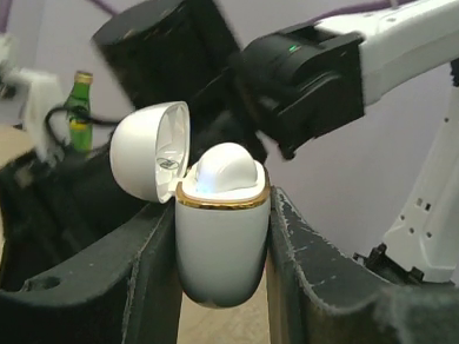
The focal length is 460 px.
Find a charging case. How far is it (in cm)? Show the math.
Position in the image: (221, 193)
Edge pixels: (148, 107), (258, 284)
Size in pixels = sqrt((258 - 148)^2 + (284 - 107)^2) = 208 px
Physical size ≈ 5.0 cm
Depth = focal length * physical size / size in pixels = 460 * 5.0 / 208 = 11.1 cm
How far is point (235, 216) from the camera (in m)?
0.102
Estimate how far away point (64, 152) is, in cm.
28.4
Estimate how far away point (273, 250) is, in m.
0.098
